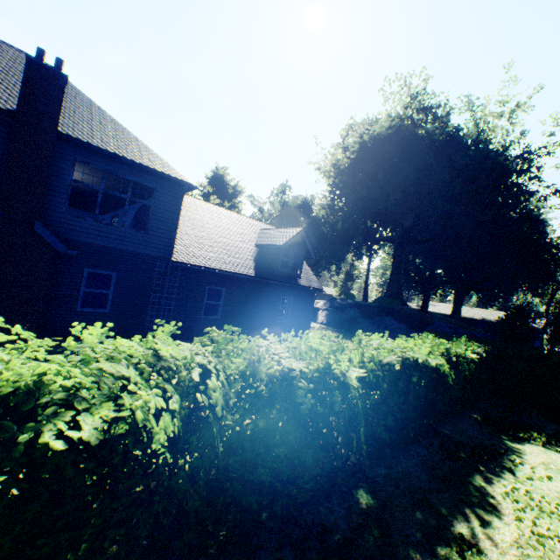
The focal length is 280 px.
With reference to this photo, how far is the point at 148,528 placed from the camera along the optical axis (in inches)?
136

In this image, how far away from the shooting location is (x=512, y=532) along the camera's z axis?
4.58m

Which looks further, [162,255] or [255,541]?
[162,255]

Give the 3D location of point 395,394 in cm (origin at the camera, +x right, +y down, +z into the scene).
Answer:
(268, 264, 648)

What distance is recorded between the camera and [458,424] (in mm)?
8656

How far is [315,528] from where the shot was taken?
3908 millimetres

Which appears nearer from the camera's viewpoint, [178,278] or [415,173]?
[178,278]

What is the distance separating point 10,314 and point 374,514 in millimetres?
11097

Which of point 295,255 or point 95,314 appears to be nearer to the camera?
point 95,314

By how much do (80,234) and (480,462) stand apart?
13.8 meters

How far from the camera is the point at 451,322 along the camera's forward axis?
88.9 feet

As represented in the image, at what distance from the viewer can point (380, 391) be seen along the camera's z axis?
18.5ft

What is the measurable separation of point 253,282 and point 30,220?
951 centimetres

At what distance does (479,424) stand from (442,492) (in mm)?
5070

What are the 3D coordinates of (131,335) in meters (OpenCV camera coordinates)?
(-6.18, 2.32, 11.67)

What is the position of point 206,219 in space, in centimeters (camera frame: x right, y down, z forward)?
(-441, -367, 1689)

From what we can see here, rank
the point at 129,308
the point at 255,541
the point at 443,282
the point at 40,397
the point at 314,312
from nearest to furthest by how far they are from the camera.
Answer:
the point at 40,397 → the point at 255,541 → the point at 129,308 → the point at 314,312 → the point at 443,282

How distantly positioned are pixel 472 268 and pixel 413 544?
52.7 metres

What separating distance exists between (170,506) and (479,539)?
4.72 m

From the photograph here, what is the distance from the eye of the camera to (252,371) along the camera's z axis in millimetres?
3480

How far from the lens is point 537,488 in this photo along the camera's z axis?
5.90m

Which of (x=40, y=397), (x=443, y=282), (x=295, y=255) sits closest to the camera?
(x=40, y=397)

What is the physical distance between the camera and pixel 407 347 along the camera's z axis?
6.80 metres
